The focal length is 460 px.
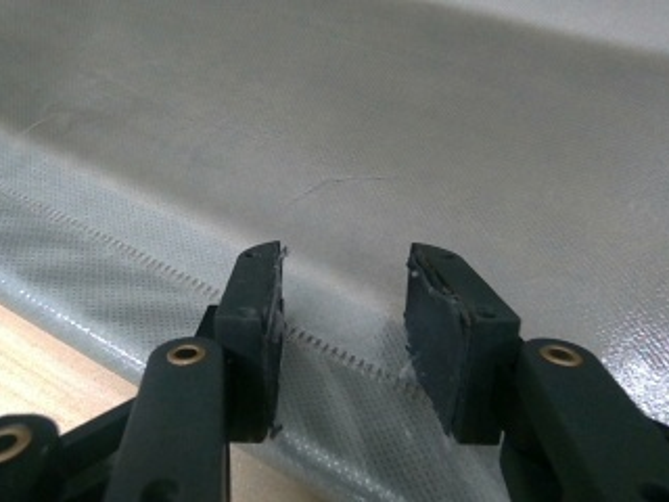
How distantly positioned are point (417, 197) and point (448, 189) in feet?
0.036

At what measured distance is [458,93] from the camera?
17.0cm

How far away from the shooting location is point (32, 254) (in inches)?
4.34

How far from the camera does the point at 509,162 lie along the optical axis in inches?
5.81

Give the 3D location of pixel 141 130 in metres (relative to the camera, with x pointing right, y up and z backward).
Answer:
(-0.068, 0.042, -0.155)

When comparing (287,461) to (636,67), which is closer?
(287,461)

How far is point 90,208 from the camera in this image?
5.02 inches

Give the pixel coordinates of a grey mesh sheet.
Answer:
[406, 157]

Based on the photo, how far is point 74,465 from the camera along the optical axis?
56 mm

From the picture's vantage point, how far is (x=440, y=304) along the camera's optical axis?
0.080 metres

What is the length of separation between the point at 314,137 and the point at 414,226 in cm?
5.3

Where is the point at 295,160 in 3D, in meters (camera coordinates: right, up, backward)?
(-0.013, 0.029, -0.145)

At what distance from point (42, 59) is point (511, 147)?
184mm

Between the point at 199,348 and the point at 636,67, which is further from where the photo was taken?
the point at 636,67

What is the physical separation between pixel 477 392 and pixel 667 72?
16.1 cm

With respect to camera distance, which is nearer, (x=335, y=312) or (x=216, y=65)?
(x=335, y=312)

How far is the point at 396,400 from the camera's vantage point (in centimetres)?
9.0

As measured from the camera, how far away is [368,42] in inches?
7.22
